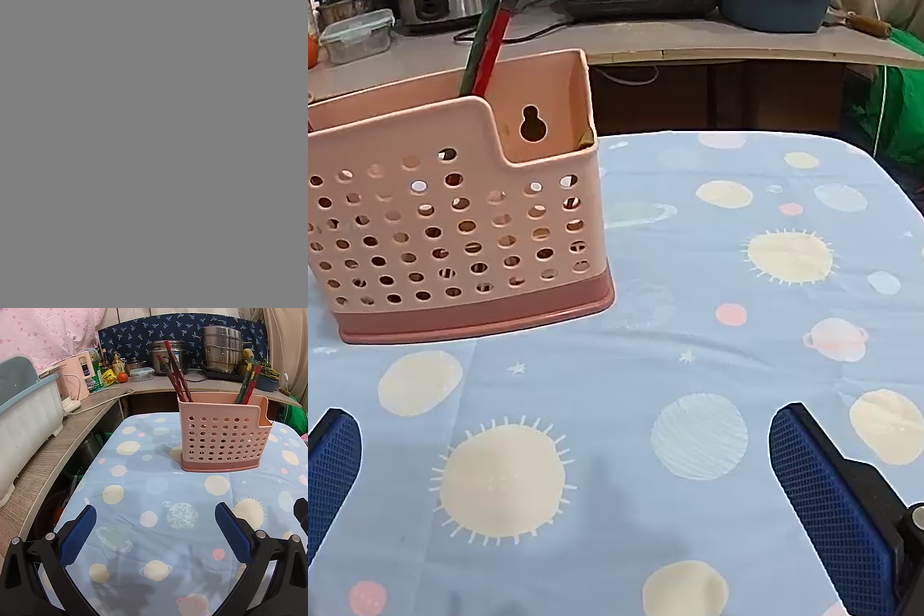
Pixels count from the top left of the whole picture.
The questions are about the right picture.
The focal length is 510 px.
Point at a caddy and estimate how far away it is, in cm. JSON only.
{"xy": [440, 206], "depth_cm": 25.7}
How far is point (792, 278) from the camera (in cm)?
31.3
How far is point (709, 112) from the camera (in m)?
0.862
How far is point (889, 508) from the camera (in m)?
0.069
